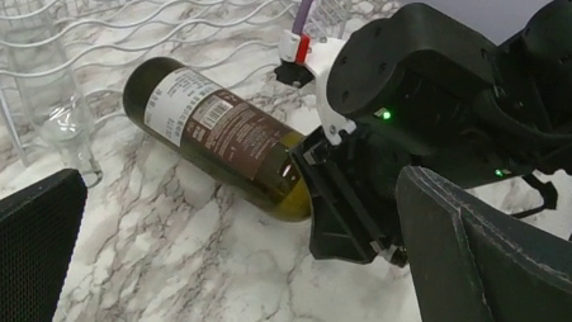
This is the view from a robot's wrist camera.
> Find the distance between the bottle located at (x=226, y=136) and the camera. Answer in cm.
45.6cm
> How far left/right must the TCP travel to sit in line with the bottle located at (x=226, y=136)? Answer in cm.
2.4cm left
